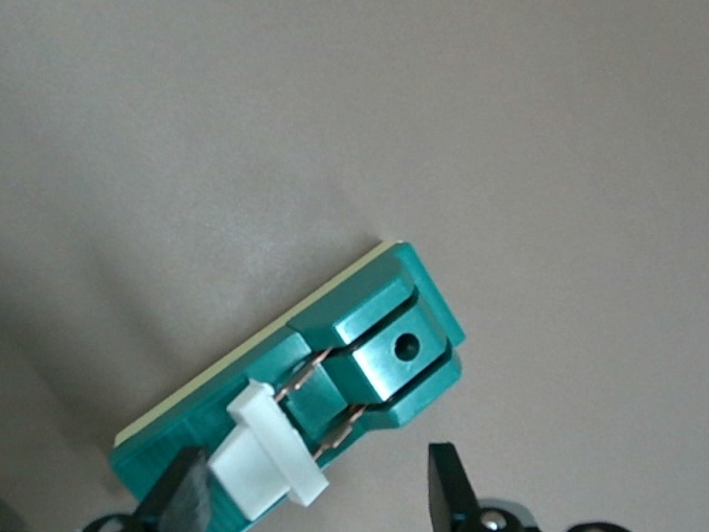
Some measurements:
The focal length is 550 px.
Looking at this photo, what's the depth of the raised white lever located at (265, 449)? Use a full sentence. -> Along the camera's viewing axis, the raised white lever located at (265, 449) is 15.3 centimeters out.
Please report the distance between the lens and pixel (177, 108). Tell me briefly. -> Along the camera's viewing axis, pixel (177, 108) is 19.1 centimeters out.
Which of these two is further from the camera: pixel (413, 331), pixel (372, 20)? Use a full sentence. -> Of pixel (413, 331) and pixel (372, 20), the more distant from the viewpoint is pixel (372, 20).
Range to pixel (174, 353)? Use a full sentence. -> As far as I can tell, pixel (174, 353) is 19.0 centimeters from the camera.
What's the distance to pixel (695, 470) from the camera position? Use a full sentence. -> In this image, the depth of pixel (695, 470) is roughly 27.4 centimeters.
